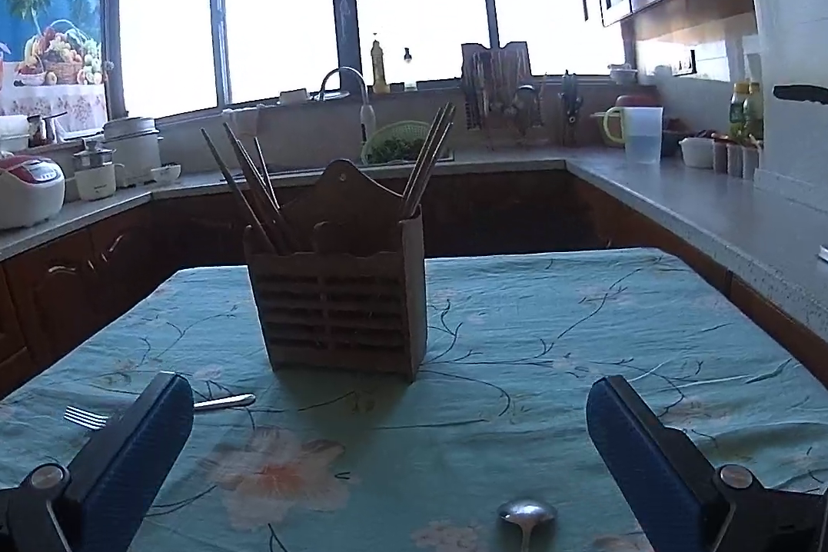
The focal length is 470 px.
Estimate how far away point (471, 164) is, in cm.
142.3
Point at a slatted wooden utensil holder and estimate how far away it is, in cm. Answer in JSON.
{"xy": [348, 303], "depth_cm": 39.7}
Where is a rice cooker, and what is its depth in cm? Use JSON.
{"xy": [11, 192], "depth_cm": 105.0}
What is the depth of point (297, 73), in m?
2.021
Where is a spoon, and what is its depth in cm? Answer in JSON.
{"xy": [528, 514], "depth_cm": 22.5}
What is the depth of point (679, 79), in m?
1.481
